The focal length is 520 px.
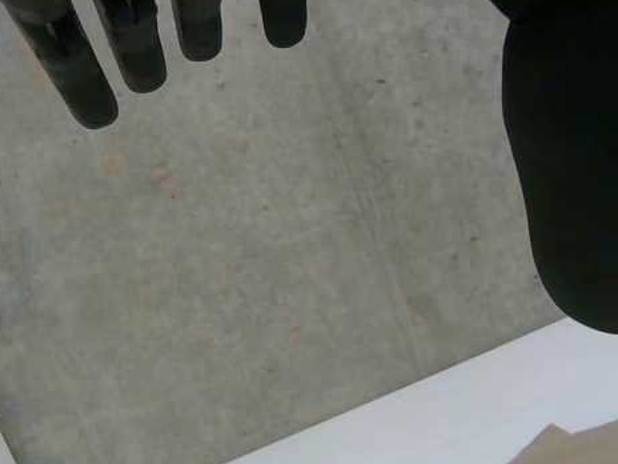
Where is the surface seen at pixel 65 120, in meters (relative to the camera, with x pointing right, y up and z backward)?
(-0.312, 0.143, -0.667)

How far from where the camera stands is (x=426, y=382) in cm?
76.0

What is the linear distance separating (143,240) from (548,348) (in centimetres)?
58.1

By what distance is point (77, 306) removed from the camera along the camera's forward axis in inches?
27.01

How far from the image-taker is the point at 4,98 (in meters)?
0.652

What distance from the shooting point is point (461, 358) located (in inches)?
30.75

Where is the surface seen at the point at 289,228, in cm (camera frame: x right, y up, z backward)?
(-2.7, 0.4, -72.4)

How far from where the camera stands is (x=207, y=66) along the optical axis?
68.9 centimetres

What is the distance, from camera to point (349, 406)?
0.756 m

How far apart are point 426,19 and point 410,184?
0.752 ft

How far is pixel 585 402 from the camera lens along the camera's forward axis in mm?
615

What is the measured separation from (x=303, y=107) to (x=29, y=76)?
1.149 feet

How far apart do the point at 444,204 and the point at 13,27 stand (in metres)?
0.613

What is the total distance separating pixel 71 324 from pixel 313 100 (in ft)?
1.454

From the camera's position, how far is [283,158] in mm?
716

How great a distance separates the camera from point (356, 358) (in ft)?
2.471

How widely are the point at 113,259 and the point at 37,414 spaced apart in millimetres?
234

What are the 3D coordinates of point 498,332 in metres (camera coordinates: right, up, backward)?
(0.286, -0.152, -0.788)
